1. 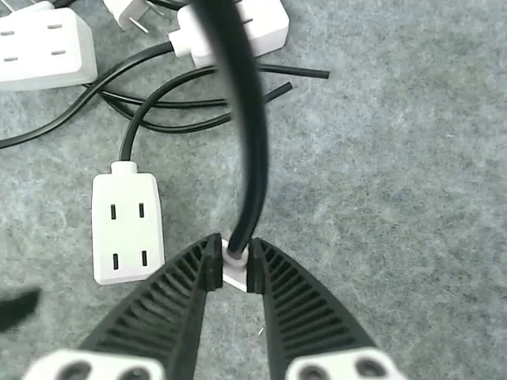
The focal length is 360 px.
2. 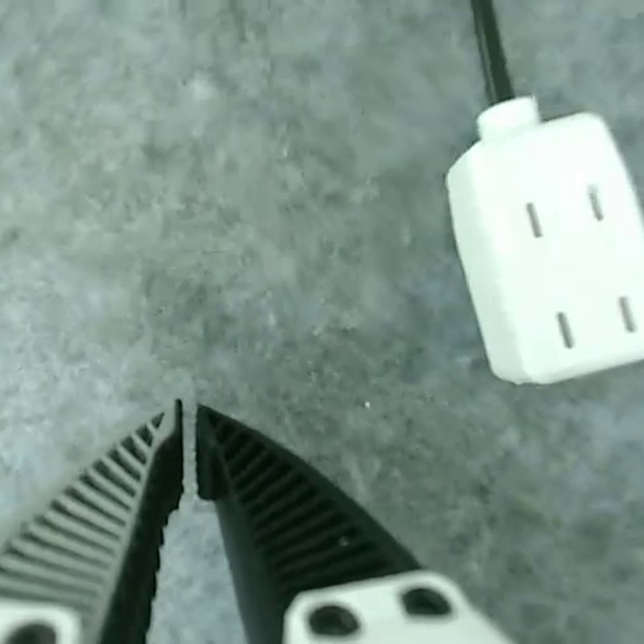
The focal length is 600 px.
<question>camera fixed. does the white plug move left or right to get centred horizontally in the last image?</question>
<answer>Left</answer>
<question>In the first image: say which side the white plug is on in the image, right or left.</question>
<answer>Left</answer>
